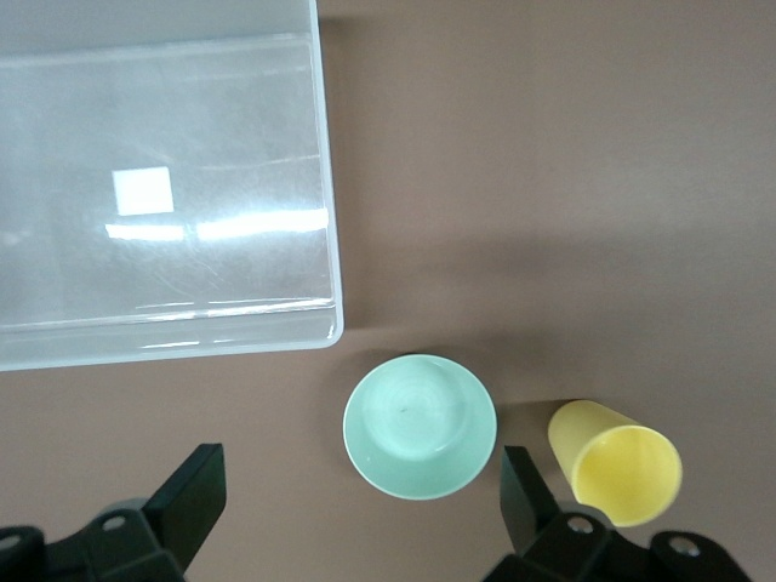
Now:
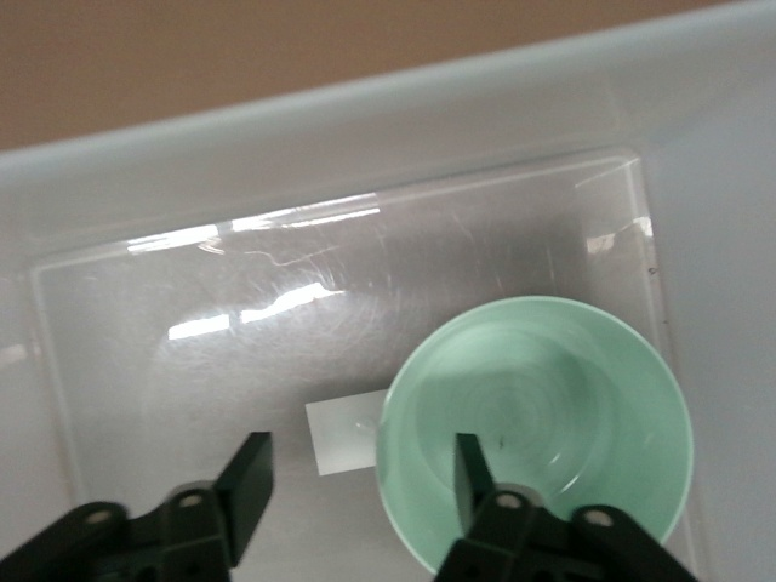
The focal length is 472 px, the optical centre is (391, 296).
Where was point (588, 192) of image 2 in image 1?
[287, 61]
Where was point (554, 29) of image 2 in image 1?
out of view
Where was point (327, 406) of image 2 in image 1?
[125, 174]
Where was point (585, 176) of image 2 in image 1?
[285, 51]
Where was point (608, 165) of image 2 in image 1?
[299, 46]
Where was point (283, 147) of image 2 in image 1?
out of view
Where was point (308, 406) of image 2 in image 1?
[114, 173]
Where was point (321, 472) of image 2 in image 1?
[120, 214]
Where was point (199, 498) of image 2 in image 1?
on the gripper
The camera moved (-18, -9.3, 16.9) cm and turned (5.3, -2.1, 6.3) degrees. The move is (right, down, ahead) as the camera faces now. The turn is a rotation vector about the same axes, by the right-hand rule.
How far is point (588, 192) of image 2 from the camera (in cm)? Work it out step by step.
In image 1: (287, 61)
Lens distortion: small
With the camera's turn undone = (287, 61) rotated by (-5.3, 2.1, -6.3) degrees = (287, 126)
Disparity in x = 287 − 588 = -301 px
Pixels from centre = 287 − 391 = -104 px
Depth = (focal length × move right − pixels from centre × move ahead) / disparity = (472 × (-18) − (-104) × 16.9) / (-301) = (-8496 − (-1757.6)) / (-301) = -6738.4 / (-301) = 22.4 cm
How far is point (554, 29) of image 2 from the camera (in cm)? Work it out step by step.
In image 1: out of view, so can't triangulate
Estimated depth ≈ 21.9 cm
